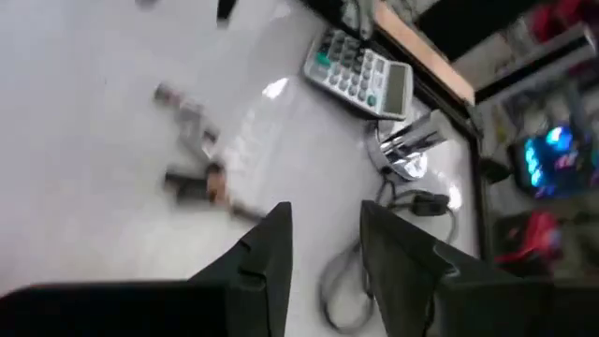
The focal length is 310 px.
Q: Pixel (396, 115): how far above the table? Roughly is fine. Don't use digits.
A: Four centimetres.
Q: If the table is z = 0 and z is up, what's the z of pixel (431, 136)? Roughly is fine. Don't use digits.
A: Six centimetres.
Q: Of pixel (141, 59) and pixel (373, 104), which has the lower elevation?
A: Pixel (141, 59).
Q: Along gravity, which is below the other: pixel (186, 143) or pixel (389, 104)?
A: Pixel (186, 143).
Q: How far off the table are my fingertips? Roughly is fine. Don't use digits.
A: Sixteen centimetres.
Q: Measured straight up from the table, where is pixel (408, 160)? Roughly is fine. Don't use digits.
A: Two centimetres.
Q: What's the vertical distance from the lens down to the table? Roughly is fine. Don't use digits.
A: Twenty-four centimetres.
